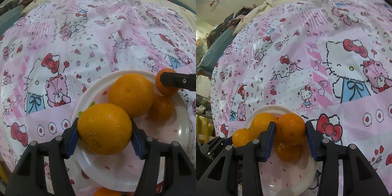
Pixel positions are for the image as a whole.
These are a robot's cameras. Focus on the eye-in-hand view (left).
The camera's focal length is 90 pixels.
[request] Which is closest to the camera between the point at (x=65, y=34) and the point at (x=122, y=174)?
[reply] the point at (x=122, y=174)
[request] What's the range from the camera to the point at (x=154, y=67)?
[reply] 0.158m
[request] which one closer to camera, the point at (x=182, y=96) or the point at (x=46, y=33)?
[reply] the point at (x=182, y=96)
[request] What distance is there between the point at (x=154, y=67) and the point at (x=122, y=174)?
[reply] 0.205m
